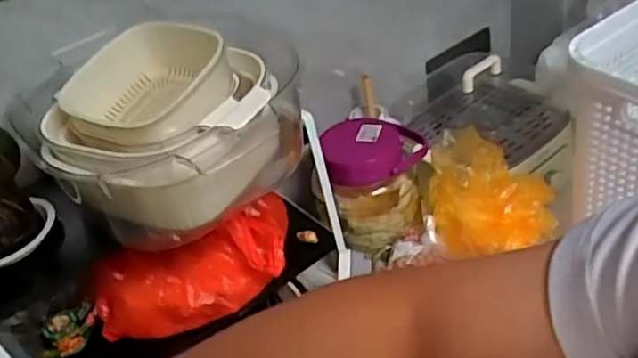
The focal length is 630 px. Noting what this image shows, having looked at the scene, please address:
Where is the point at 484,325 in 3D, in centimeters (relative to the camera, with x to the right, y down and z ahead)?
(9.9, 8.8, 37.7)

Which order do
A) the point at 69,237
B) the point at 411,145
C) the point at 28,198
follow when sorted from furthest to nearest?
the point at 411,145 > the point at 69,237 > the point at 28,198

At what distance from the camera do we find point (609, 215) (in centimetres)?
34.2

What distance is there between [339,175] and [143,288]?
0.294 m

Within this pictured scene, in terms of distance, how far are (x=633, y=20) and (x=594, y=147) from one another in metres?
0.179

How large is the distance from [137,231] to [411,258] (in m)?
0.384

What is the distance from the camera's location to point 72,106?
666mm

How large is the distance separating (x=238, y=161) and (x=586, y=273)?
1.024 ft

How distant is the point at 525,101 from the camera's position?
107.4 centimetres

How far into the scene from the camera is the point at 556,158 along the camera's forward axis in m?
0.989

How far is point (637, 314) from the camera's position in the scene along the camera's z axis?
30.5 centimetres

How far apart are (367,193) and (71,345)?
0.418 metres

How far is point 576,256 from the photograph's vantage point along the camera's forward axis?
13.40 inches

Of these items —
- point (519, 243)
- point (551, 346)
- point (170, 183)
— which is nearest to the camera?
point (551, 346)

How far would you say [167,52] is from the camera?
674 mm

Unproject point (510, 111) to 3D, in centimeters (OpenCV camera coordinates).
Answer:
(32.7, -11.5, 107.7)

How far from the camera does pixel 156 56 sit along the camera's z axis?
0.687m

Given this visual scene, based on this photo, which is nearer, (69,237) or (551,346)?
(551,346)

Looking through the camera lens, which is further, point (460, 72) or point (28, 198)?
point (460, 72)

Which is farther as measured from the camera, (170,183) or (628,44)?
(628,44)

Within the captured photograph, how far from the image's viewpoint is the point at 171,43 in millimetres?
659

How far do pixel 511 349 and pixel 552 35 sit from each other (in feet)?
3.102

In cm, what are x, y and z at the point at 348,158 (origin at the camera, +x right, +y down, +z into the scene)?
(4.0, -2.8, 84.8)
